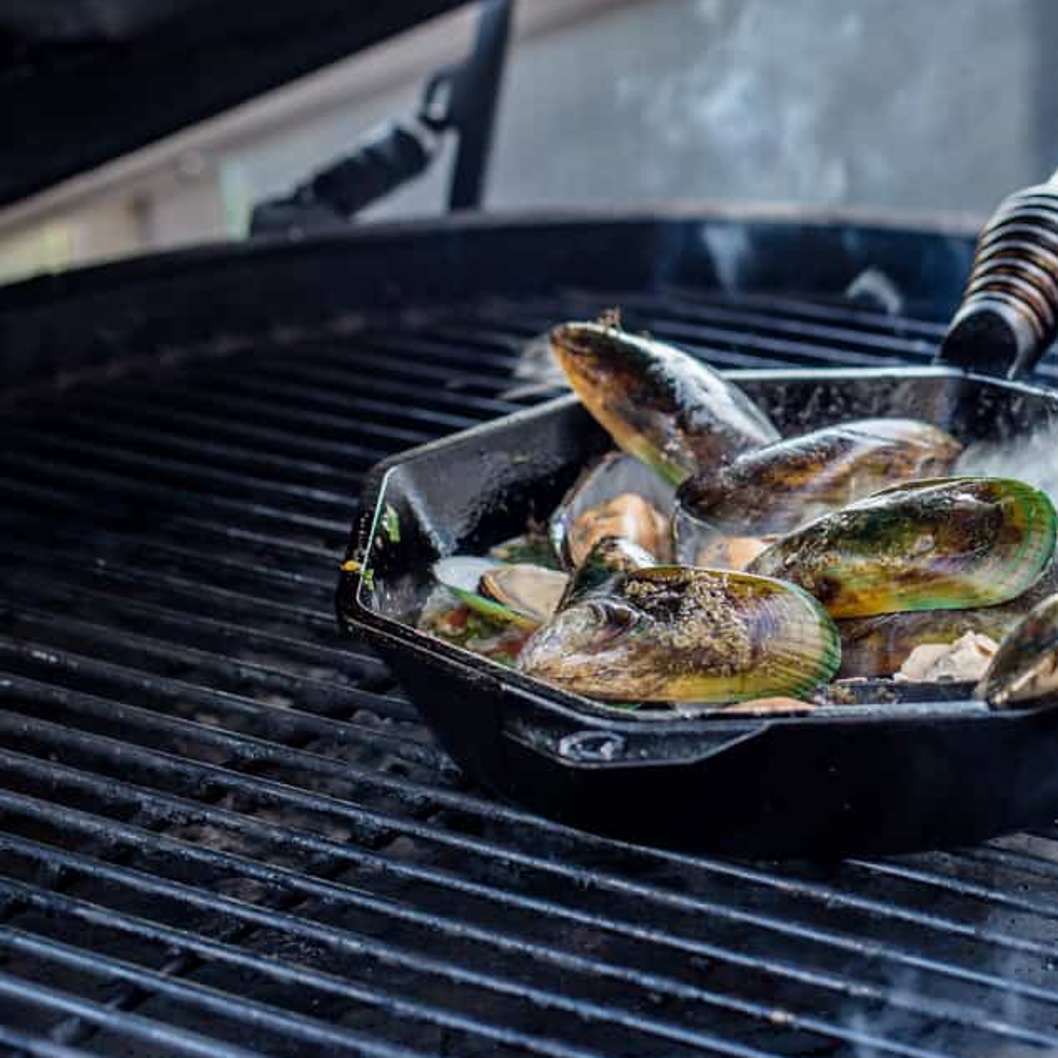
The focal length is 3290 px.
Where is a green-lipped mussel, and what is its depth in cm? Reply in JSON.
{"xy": [688, 638], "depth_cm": 95.0}
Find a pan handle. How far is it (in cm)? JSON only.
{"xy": [1038, 266], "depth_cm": 109.7}
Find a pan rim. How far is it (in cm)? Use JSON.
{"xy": [818, 716], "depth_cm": 91.2}
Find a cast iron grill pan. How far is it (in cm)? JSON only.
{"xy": [833, 746], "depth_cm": 92.3}
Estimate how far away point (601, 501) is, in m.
1.101
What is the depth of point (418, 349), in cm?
138.3
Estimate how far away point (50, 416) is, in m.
1.322
